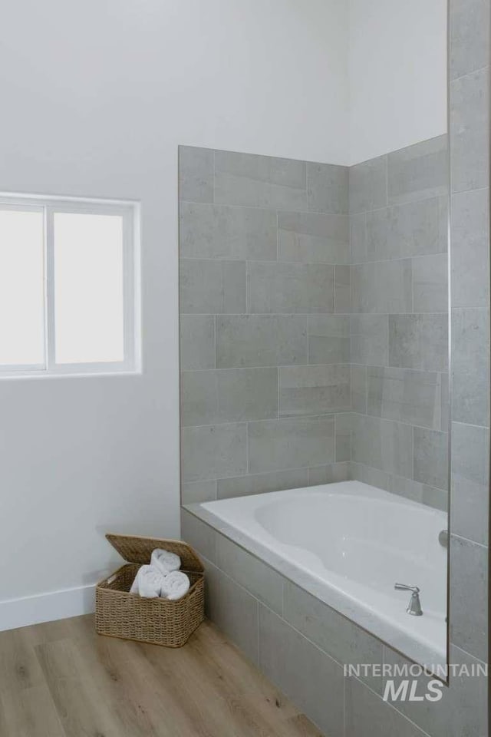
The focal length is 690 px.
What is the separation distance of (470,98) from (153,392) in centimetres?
201

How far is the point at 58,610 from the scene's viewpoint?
3055mm

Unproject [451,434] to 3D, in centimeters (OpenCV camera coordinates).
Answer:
(51, 16, 171)

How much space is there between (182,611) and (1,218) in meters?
1.85

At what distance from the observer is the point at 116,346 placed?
3258 mm

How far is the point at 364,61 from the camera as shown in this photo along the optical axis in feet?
11.5

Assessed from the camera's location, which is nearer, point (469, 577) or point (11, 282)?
point (469, 577)

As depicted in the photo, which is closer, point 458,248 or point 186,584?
point 458,248

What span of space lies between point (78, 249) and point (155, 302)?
16.7 inches

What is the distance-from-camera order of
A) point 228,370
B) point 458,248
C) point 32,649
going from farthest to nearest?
1. point 228,370
2. point 32,649
3. point 458,248

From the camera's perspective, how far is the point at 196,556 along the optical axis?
9.70 ft

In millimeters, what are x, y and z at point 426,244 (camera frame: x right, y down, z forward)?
(817, -560, 3115)

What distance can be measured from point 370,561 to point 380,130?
6.83 feet

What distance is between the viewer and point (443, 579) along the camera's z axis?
285 centimetres

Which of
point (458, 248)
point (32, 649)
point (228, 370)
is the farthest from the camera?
point (228, 370)

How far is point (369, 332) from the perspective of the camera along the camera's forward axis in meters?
3.53

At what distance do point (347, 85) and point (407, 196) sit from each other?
83 centimetres

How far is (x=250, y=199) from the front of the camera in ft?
11.1

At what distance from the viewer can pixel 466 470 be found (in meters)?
1.67

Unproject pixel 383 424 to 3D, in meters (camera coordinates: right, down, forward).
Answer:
(0.69, 0.28, 3.46)

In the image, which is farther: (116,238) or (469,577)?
(116,238)

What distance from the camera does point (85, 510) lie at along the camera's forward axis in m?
3.11

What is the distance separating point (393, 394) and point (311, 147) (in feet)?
4.35
